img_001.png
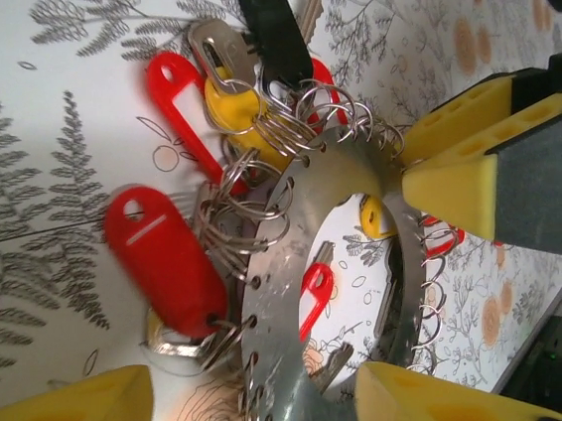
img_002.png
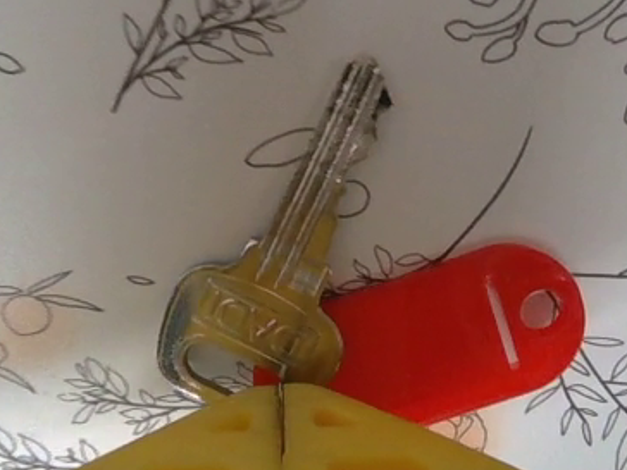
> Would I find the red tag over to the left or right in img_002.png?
right
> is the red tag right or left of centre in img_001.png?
left
